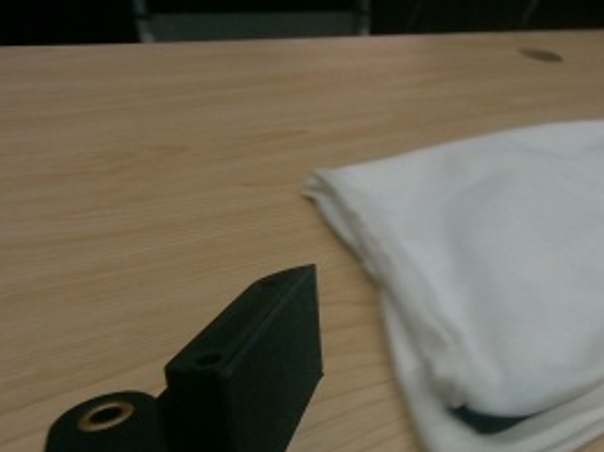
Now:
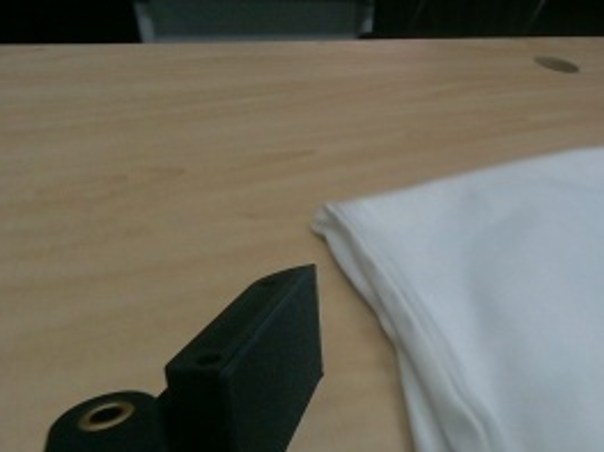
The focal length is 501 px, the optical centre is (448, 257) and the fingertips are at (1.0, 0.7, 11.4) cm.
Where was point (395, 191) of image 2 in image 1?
[381, 159]
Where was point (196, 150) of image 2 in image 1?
[196, 130]
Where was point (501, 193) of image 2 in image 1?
[483, 161]
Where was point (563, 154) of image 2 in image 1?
[541, 129]
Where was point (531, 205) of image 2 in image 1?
[511, 171]
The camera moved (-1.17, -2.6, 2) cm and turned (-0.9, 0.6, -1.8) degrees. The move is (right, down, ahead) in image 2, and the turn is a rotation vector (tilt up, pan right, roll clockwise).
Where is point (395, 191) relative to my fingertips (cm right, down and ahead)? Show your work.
In image 1: (381, 159)
Lens distortion: small
With the camera's turn undone = (381, 159) rotated by (0.9, -0.6, 1.8) degrees = (379, 149)
Disparity in y = 149 - 191 = -42 px
Pixels from centre = 149 - 257 = -108 px
Depth = (focal length * move down - pixels from centre * move ahead) / disparity = (501 * (-2.6) - (-108) * 2) / (-42) = (-1302.6 - (-216)) / (-42) = -1086.6 / (-42) = 25.9 cm
Right of the camera = (x - centre x) * depth / focal length = (395 - 448) * 25.9 / 501 = -2.7 cm
Down from the camera = (y - centre y) * depth / focal length = (191 - 257) * 25.9 / 501 = -3.4 cm
Offset = (right, down, depth) - fingertips = (-2.7, -3.4, 25.9) - (1.0, 0.7, 11.4) = (-3.7, -4.1, 14.5) cm
Between the fingers? no
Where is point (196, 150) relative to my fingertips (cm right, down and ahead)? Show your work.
In image 1: (196, 130)
Lens distortion: small
With the camera's turn undone = (196, 130) rotated by (0.9, -0.6, 1.8) degrees = (193, 113)
Disparity in y = 113 - 150 = -37 px
Pixels from centre = 113 - 257 = -144 px
Depth = (focal length * move down - pixels from centre * move ahead) / disparity = (501 * (-2.6) - (-144) * 2) / (-37) = (-1302.6 - (-288)) / (-37) = -1014.6 / (-37) = 27.4 cm
Right of the camera = (x - centre x) * depth / focal length = (196 - 448) * 27.4 / 501 = -13.8 cm
Down from the camera = (y - centre y) * depth / focal length = (150 - 257) * 27.4 / 501 = -5.9 cm
Offset = (right, down, depth) - fingertips = (-13.8, -5.9, 27.4) - (1.0, 0.7, 11.4) = (-14.8, -6.6, 16.0) cm
Between the fingers? no
